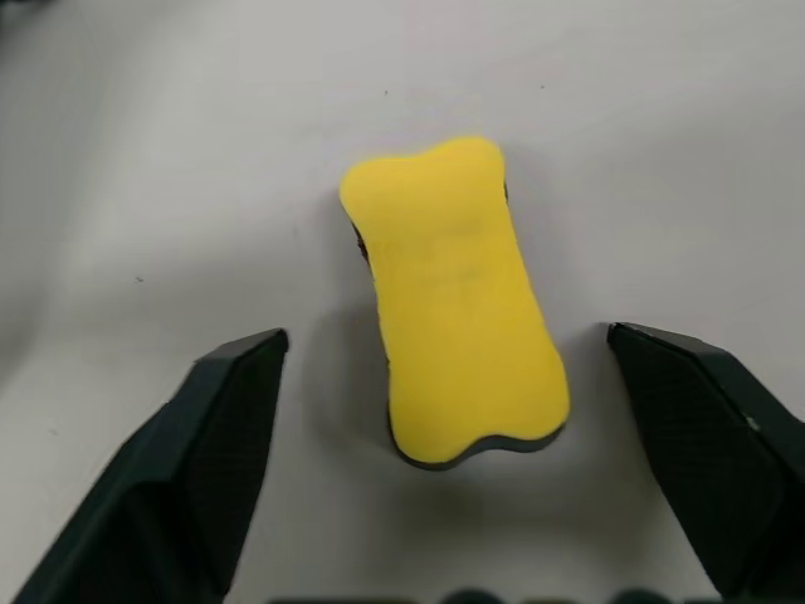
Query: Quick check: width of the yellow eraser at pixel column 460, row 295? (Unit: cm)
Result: That'd be about 3.1cm.
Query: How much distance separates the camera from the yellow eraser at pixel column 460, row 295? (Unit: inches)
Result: Around 3.8in.
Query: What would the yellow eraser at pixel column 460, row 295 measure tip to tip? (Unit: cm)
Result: Approximately 6.5cm.
